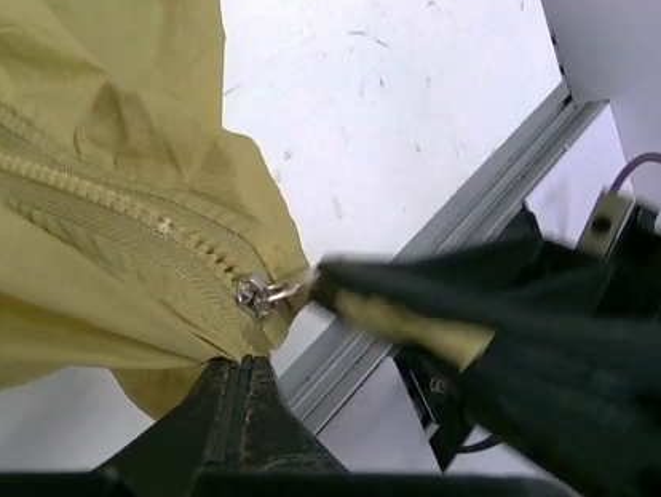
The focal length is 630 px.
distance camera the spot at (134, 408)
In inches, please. 12.1 inches
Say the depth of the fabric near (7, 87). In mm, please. 223 millimetres
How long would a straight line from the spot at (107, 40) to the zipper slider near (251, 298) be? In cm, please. 17.2 centimetres
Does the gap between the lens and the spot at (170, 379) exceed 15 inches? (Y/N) N
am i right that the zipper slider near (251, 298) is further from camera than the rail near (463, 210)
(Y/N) N
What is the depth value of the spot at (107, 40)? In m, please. 0.270 metres
